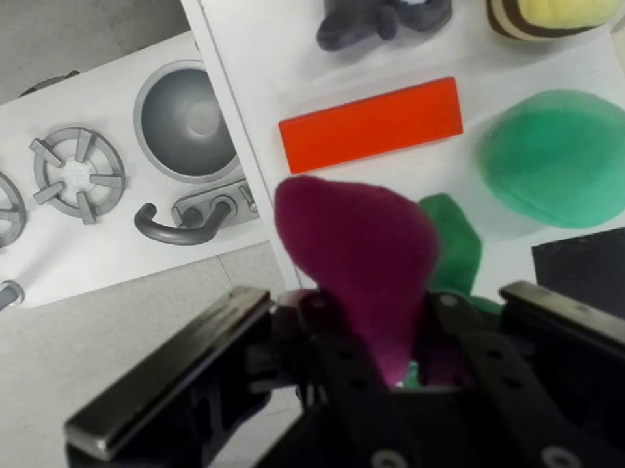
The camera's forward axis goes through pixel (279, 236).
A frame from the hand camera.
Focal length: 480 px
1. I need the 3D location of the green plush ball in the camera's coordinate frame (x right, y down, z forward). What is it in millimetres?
124, -32, 203
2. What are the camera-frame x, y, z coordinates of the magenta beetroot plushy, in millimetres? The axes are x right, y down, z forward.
25, 0, 151
